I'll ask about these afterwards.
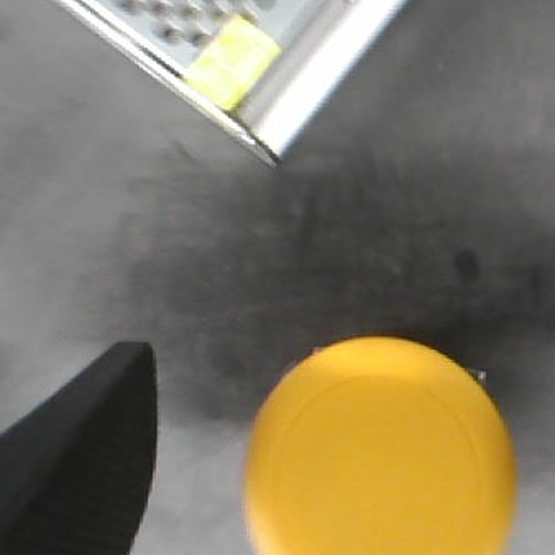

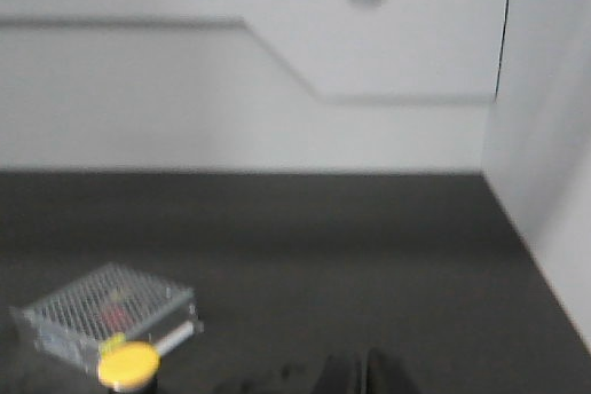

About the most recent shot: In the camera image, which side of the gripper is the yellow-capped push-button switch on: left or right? Left
